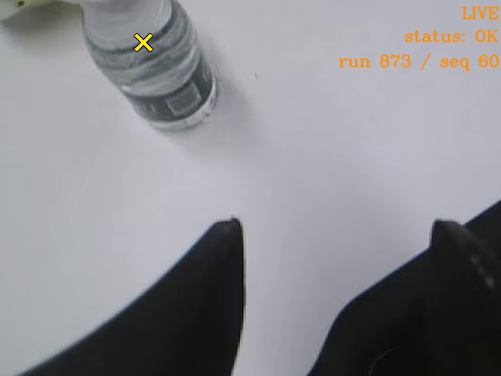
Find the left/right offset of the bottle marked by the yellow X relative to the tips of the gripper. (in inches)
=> left 3.8
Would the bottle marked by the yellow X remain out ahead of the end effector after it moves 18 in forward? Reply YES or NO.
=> NO.
